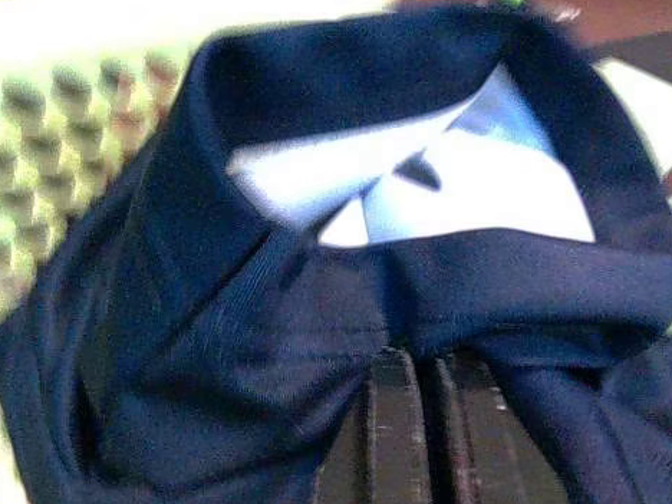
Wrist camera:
Prompt: What's the range from the camera to the spot at pixel <560, 124> in meters?
Response: 0.128 metres

Prompt: For this image, determine the depth of the spot at pixel <283, 168>. I need it in meters.
Response: 0.113 metres

Prompt: Could you work out the distance between the spot at pixel <316, 382> and the spot at pixel <283, 168> in meters?
Response: 0.042 metres

Prompt: the camera and the spot at pixel <646, 292> less than 0.19 metres apart? True or false?
Response: true

